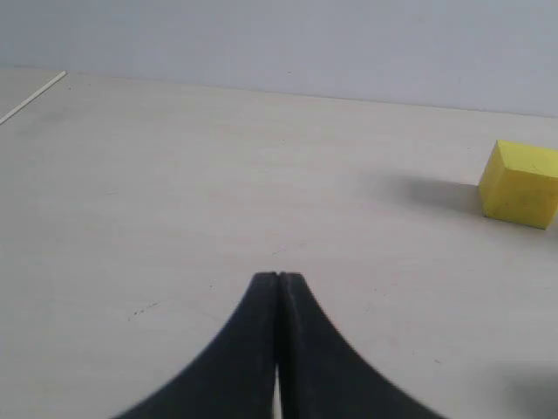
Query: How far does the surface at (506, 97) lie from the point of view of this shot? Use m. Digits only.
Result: 0.654
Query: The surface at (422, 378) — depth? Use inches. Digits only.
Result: 11.5
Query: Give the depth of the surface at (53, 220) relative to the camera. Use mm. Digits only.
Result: 400
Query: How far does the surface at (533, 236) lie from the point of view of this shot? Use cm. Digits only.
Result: 42.4
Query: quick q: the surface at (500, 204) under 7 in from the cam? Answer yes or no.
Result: No.
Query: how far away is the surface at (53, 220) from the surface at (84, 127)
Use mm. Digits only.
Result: 183
